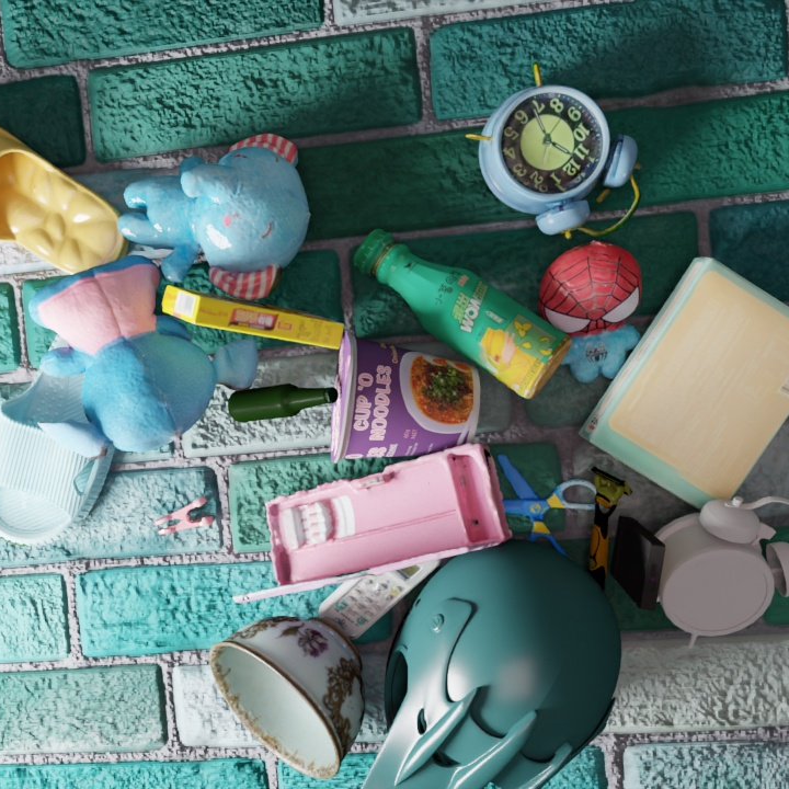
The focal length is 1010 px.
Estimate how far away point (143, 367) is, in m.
0.886
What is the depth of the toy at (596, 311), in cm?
92.0
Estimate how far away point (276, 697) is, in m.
0.900
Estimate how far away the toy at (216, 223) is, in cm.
93.2
